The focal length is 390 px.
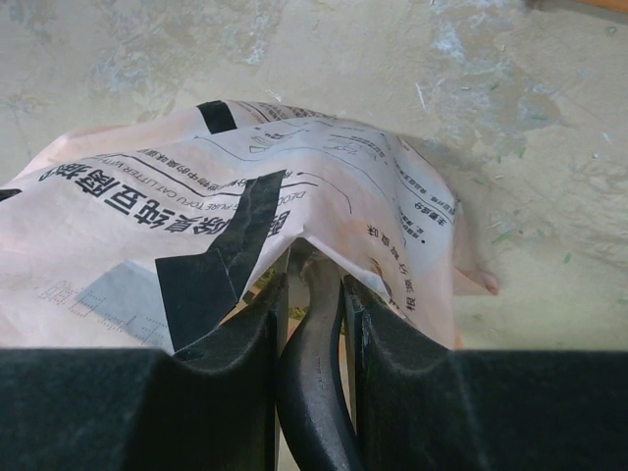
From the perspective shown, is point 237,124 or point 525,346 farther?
point 525,346

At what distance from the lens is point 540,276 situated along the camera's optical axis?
0.273 m

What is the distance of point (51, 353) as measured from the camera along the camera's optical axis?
0.035 m

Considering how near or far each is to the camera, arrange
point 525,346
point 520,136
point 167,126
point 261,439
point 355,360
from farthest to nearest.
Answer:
point 525,346 → point 520,136 → point 167,126 → point 355,360 → point 261,439

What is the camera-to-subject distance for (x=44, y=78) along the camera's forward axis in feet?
1.410

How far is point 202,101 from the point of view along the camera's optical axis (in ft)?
1.164

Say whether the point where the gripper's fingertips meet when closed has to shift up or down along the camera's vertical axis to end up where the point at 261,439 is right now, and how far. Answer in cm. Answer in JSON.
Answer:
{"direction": "down", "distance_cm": 2.5}

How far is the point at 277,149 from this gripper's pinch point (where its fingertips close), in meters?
0.062

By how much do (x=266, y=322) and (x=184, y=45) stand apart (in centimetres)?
34.6

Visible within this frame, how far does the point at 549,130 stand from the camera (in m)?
0.257

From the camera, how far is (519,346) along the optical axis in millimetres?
286

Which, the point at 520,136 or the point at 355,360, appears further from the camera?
the point at 520,136

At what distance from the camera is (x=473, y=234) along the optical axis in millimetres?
286

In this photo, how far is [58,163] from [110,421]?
0.552 ft

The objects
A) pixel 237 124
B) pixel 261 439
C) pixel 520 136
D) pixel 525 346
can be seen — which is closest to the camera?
pixel 261 439

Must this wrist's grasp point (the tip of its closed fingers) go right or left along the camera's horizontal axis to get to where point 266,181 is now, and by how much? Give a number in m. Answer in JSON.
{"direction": "left", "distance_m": 0.019}

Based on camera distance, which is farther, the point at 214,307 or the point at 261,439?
the point at 214,307

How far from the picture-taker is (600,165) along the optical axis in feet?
0.819

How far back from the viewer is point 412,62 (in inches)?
11.12

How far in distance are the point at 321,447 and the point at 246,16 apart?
1.136ft

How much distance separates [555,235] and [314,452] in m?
0.253

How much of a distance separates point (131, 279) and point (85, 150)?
0.288ft

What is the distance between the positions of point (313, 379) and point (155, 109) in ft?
1.201

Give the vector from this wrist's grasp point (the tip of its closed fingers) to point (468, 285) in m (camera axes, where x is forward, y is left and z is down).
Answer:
(0.130, -0.109, 0.016)

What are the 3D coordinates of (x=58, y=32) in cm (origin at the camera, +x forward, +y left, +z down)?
(41.1, 28.3, -22.4)

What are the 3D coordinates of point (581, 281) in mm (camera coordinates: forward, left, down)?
(264, -181, 28)

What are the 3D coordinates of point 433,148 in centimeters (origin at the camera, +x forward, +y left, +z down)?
(28.7, -8.4, -6.9)
